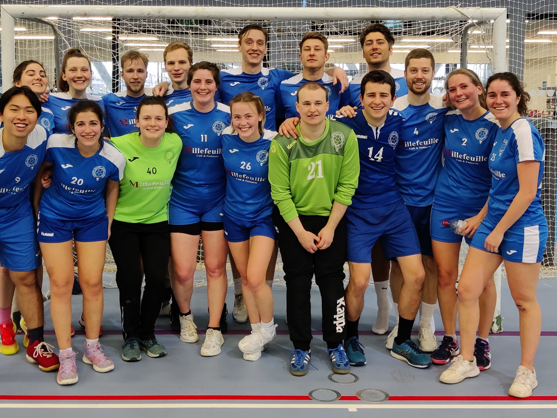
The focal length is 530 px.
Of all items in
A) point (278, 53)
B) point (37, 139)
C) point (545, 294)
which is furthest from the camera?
point (278, 53)

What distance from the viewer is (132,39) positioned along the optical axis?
6204 millimetres

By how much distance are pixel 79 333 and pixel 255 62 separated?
2.26m

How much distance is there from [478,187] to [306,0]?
206 inches

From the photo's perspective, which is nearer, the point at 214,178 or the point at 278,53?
the point at 214,178

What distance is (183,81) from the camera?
3.65 m

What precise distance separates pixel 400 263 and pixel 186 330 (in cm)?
147

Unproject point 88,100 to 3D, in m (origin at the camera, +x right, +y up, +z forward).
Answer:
(-1.14, 0.65, 3.17)

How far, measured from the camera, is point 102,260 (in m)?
3.12

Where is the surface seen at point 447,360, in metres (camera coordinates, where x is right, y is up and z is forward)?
(1.02, -0.91, 3.26)

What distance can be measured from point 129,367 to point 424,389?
1.69 m

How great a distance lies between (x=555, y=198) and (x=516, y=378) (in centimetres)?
404

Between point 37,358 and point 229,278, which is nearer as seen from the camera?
point 37,358

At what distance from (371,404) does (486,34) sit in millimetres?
3170

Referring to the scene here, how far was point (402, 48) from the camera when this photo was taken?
6622mm

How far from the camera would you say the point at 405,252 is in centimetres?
323

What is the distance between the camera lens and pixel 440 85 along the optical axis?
689 cm

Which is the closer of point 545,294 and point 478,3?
point 545,294

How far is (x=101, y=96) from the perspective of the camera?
403 centimetres

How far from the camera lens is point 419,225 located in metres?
3.36

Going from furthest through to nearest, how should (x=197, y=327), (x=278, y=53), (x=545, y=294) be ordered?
1. (x=278, y=53)
2. (x=545, y=294)
3. (x=197, y=327)

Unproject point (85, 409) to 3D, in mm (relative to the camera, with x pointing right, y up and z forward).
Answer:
(-959, -995, 2613)

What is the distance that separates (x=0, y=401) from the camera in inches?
106
